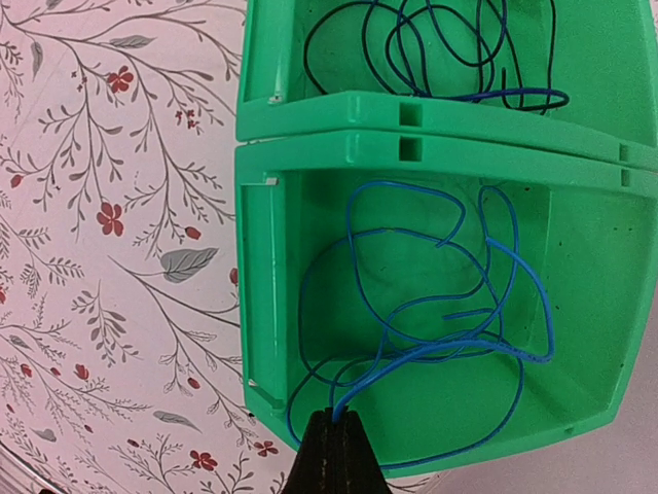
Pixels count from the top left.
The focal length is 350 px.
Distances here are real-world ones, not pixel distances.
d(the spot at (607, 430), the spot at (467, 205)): 17.9 cm.
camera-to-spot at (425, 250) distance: 17.4 cm.
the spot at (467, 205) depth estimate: 17.2 cm.
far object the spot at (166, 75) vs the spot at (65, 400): The spot at (65, 400).
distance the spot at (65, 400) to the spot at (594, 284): 32.9 cm.
